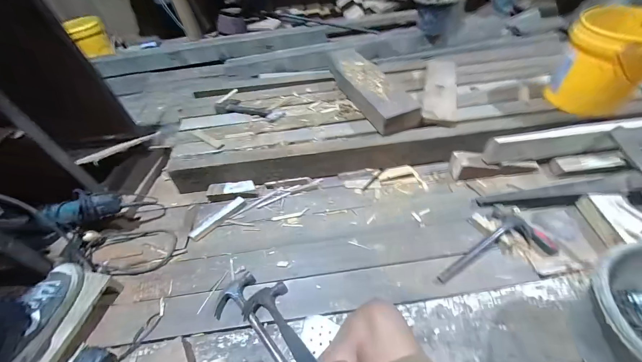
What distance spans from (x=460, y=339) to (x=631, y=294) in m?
0.379

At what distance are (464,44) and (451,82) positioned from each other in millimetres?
740

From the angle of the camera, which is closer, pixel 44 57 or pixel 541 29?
pixel 44 57

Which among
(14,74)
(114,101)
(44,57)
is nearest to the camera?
(14,74)

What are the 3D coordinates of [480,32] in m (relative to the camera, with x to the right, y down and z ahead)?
(0.937, -0.869, 1.587)

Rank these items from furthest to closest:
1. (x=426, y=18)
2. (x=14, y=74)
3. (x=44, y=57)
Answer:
(x=426, y=18), (x=44, y=57), (x=14, y=74)

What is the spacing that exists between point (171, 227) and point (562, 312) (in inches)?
43.78

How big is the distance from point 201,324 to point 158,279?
205mm

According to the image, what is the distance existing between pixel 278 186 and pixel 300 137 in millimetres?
191

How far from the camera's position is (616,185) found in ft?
2.691

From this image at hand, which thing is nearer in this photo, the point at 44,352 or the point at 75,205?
the point at 44,352

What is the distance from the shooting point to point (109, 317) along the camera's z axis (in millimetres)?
710

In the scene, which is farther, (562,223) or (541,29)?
(541,29)

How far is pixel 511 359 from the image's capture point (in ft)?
1.973

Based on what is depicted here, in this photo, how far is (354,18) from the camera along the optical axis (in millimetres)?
1824

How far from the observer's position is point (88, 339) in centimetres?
66.8

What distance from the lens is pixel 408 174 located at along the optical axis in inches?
38.09

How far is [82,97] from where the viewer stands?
2.927 ft

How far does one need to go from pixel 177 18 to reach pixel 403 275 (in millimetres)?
1824

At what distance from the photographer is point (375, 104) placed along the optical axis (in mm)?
925

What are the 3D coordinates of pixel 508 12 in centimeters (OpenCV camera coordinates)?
(119.9, -107.5, 173.5)

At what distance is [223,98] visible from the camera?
123.2 centimetres

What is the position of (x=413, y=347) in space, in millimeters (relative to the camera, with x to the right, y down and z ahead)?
(166, 297, 483)
